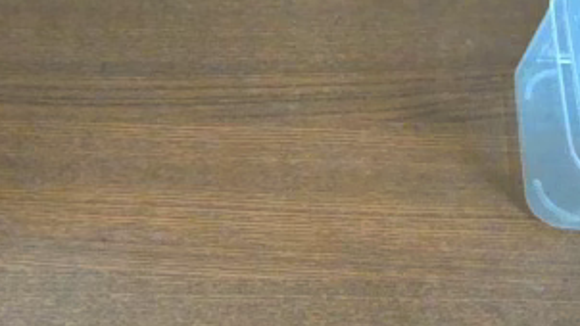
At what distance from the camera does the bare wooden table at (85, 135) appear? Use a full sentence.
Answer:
As far as I can tell, the bare wooden table at (85, 135) is 37.3 cm from the camera.
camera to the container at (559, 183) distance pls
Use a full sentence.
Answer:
The estimated depth of the container at (559, 183) from the camera is 33.3 cm.
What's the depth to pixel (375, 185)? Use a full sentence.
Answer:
The camera is separated from pixel (375, 185) by 36.7 cm.
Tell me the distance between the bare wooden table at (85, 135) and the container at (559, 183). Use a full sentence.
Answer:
Measured in 3D, the distance from the bare wooden table at (85, 135) to the container at (559, 183) is 26.6 cm.
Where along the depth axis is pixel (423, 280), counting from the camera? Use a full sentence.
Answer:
Pixel (423, 280) has a depth from the camera of 34.2 cm.
